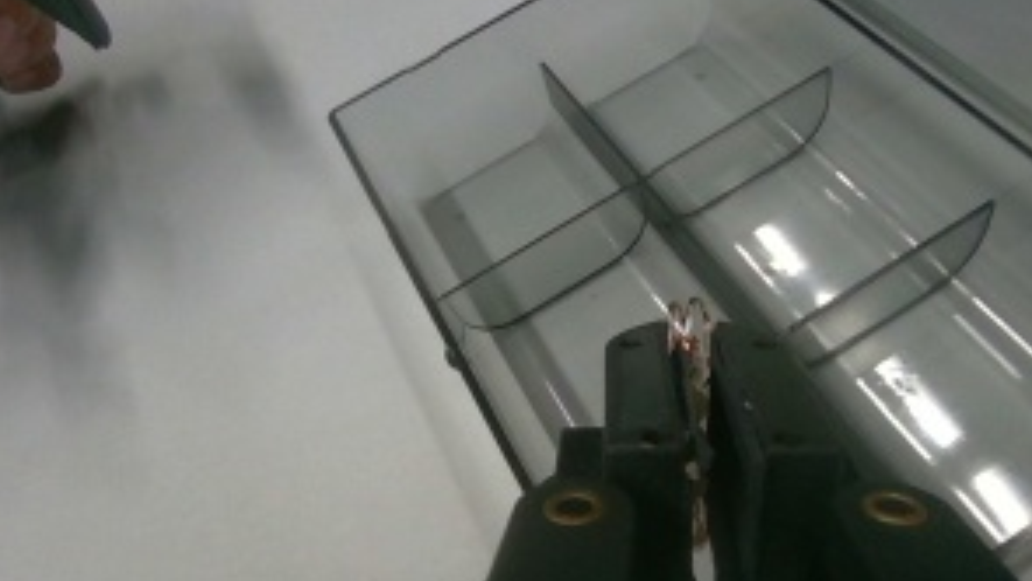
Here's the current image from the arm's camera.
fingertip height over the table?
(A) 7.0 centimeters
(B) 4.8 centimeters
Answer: (A)
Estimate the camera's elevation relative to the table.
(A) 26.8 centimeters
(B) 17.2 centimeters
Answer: (B)
